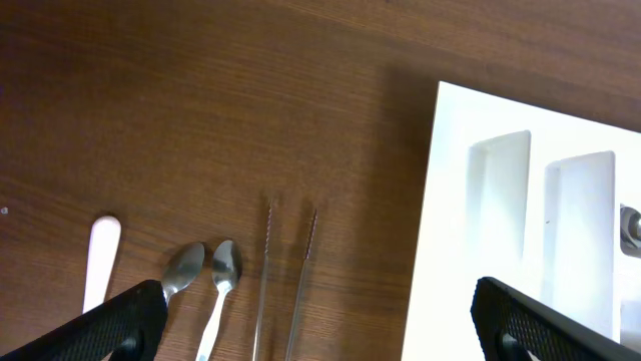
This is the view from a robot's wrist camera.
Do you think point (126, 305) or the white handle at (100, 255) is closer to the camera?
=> point (126, 305)
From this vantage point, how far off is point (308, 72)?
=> 327 mm
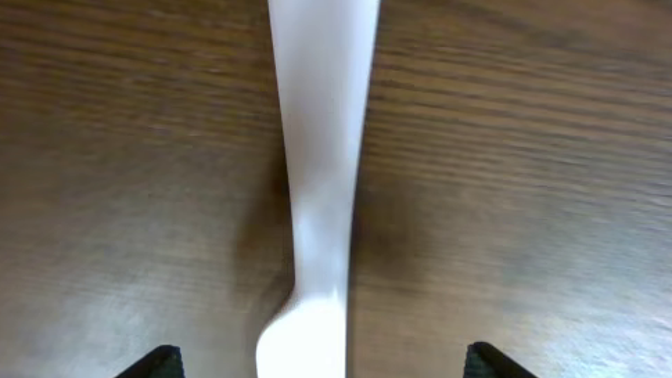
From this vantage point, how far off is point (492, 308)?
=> 108 mm
